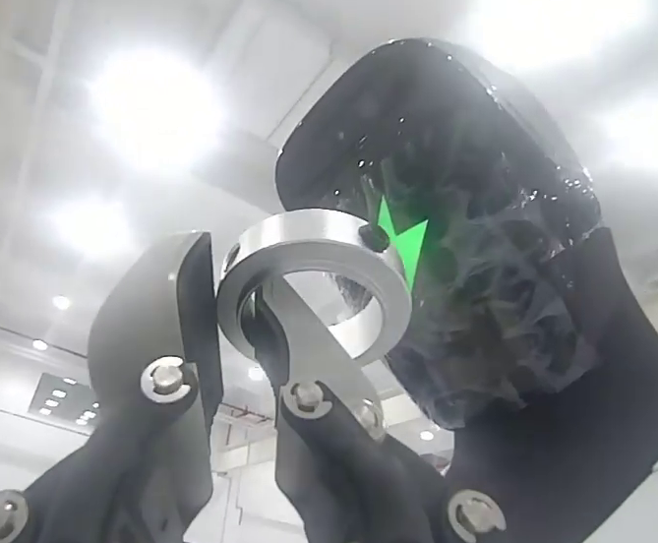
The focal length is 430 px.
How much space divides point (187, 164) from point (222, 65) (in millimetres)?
797

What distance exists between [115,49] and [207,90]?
63.6cm

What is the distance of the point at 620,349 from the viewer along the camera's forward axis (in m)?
0.271

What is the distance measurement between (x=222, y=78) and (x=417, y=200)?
9.502ft

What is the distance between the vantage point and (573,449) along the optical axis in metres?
0.253

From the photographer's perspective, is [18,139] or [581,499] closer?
[581,499]

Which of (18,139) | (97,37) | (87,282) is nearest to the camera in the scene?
(97,37)

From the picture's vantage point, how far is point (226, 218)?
3.538 m

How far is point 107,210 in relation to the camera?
3474mm

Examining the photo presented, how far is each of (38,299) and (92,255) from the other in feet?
3.817

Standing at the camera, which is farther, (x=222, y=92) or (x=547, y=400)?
(x=222, y=92)

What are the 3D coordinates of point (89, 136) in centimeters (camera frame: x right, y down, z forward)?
(-182.2, -102.7, 300.6)

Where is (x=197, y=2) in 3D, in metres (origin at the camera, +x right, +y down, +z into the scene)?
(-0.794, -1.578, 2.478)

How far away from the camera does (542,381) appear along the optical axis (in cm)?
27.0

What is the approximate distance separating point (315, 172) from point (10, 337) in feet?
19.322

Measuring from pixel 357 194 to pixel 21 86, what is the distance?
349.7cm

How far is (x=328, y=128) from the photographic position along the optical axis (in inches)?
11.72

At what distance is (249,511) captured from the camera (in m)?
4.957

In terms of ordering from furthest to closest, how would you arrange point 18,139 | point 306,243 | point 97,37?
point 18,139, point 97,37, point 306,243

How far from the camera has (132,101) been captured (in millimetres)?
2861

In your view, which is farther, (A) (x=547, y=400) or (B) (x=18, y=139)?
(B) (x=18, y=139)

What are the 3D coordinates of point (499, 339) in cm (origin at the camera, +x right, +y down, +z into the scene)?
(8.8, 3.8, 26.7)

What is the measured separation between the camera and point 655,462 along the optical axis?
0.778 feet
